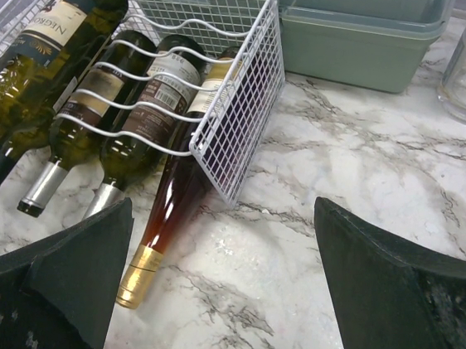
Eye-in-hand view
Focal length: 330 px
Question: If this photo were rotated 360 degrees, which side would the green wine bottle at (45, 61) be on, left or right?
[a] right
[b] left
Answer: [b] left

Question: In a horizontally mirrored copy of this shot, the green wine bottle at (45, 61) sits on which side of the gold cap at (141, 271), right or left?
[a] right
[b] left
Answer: [a] right

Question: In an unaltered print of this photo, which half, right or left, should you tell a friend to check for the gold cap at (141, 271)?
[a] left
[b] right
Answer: [a] left

